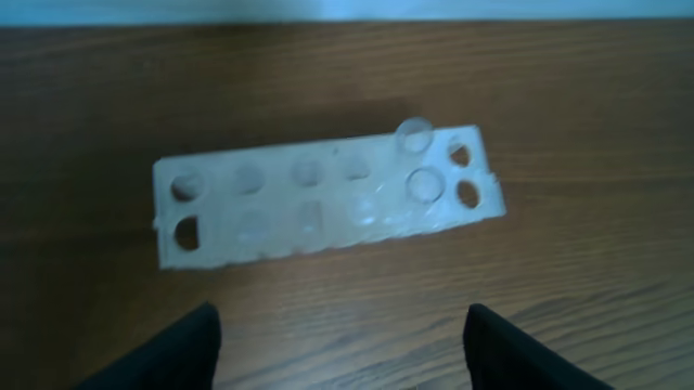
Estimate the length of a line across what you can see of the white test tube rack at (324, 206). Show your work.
Real span ≈ 18.6 cm
Edges: (154, 218), (488, 164)
Span in pixels = sqrt((488 - 154)^2 + (218 - 164)^2) = 338 px
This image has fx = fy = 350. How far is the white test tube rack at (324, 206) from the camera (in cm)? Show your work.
Depth = focal length * real span / span in pixels = 350 * 18.6 / 338 = 19.3 cm
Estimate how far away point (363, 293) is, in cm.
26.8
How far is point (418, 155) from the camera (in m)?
0.200
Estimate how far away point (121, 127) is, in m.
0.267
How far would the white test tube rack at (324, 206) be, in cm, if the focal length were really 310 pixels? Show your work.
Depth = focal length * real span / span in pixels = 310 * 18.6 / 338 = 17.1 cm
